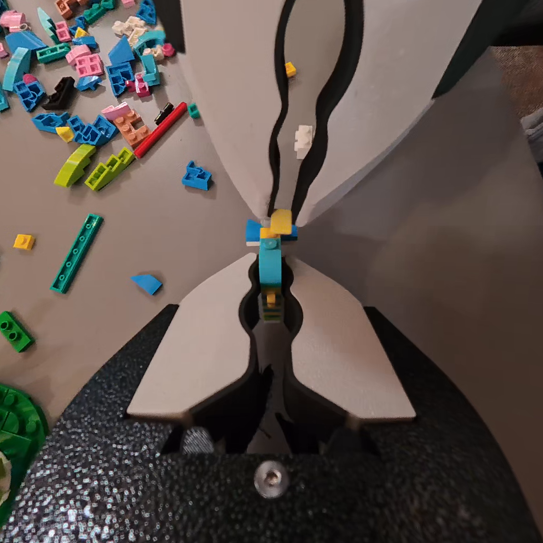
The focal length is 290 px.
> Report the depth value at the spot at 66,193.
6.9 in
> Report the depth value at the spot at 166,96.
7.7 in
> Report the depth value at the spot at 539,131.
6.8 in
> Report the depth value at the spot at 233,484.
1.9 in
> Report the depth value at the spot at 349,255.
6.2 in
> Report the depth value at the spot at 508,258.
6.1 in
